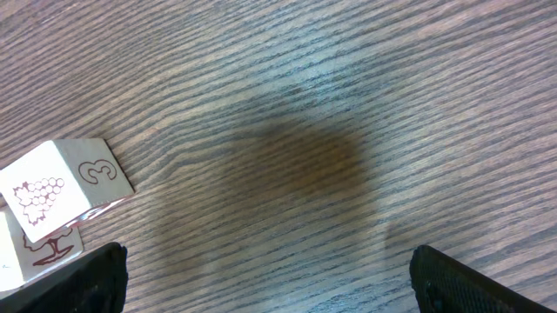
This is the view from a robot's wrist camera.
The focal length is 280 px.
In a straight line, how far is the red-and-white faced cube at pixel [64, 183] from the fingertips?
A) 159 millimetres
B) 45 millimetres
C) 85 millimetres
D) 297 millimetres
C
